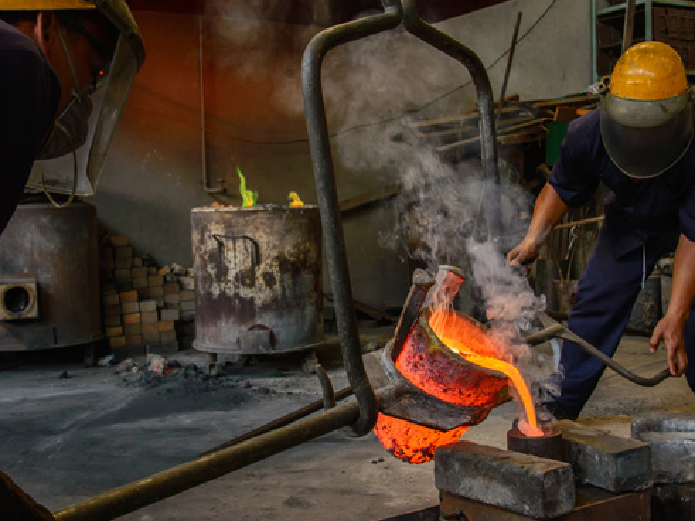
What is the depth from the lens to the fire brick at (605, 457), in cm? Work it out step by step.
Opposite edges: (557, 423), (652, 486)
Real span across the view ≈ 34.9 cm
Apparent span = √((652 − 557)² + (486 − 423)²) = 114 px
Focal length ≈ 750 px
Distance from the camera = focal length × real span ÷ apparent span = 750 × 34.9 ÷ 114 = 229.6 cm
